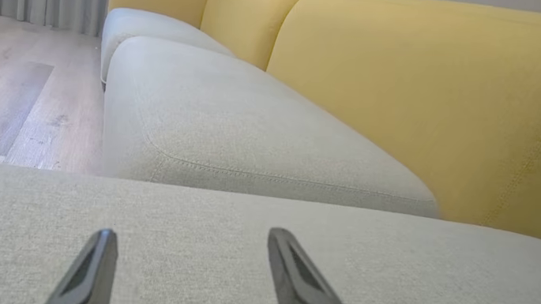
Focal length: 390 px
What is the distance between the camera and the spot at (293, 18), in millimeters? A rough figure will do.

About 1553 mm from the camera.

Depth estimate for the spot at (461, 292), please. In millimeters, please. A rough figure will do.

I'd say 320 mm.

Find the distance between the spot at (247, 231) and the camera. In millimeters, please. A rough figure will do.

It's roughly 302 mm from the lens.

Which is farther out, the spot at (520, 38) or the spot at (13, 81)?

The spot at (13, 81) is further.

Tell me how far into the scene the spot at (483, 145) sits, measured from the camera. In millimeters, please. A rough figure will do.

It's about 769 mm away.

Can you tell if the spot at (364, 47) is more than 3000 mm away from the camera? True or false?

False

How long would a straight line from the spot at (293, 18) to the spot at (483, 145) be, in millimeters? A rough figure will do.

Straight line: 964 mm.

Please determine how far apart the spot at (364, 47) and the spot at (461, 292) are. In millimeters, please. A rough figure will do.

It's about 901 mm.

